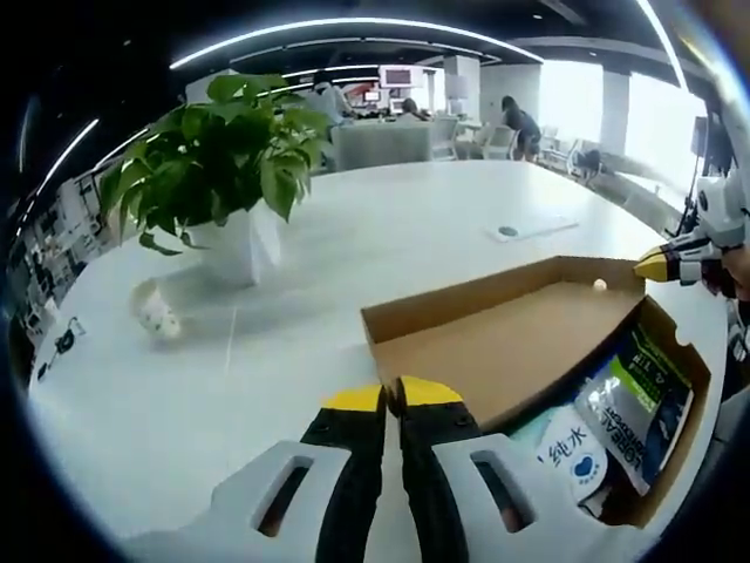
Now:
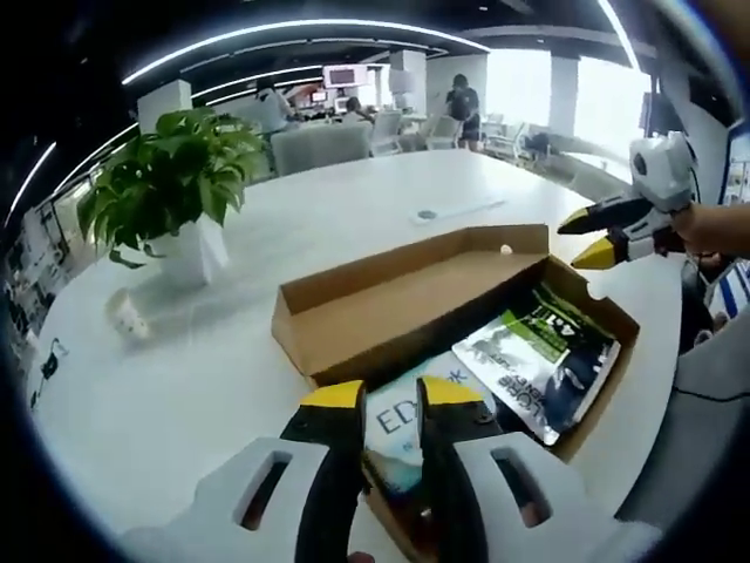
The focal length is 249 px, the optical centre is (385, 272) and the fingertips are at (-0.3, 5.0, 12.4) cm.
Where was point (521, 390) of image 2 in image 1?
[628, 445]
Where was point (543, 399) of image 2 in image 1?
[643, 452]
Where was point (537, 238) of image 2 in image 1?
[637, 276]
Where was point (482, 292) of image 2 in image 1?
[592, 335]
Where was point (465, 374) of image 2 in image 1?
[585, 431]
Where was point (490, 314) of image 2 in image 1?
[601, 360]
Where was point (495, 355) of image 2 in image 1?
[609, 408]
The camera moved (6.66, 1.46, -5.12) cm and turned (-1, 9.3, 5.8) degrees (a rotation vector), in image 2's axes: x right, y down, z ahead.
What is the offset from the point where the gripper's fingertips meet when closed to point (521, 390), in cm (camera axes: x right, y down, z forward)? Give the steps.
In image 1: (628, 445)
Lens distortion: too large to triangulate
Estimated depth: about 15.5 cm
Right of the camera: about 10.5 cm
Down from the camera: about 9.1 cm
Offset = (right, down, depth) - fingertips = (10.5, 9.1, 15.5) - (-0.3, 5.0, 12.4) = (10.8, 4.1, 3.1) cm
Would closing now pinch that exact spot? no
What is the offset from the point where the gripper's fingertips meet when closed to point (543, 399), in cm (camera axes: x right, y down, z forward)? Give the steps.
In image 1: (643, 452)
Lens distortion: too large to triangulate
Estimated depth: about 14.5 cm
Right of the camera: about 12.2 cm
Down from the camera: about 9.8 cm
Offset = (right, down, depth) - fingertips = (12.2, 9.8, 14.5) - (-0.3, 5.0, 12.4) = (12.5, 4.8, 2.1) cm
Would closing now pinch that exact spot? no
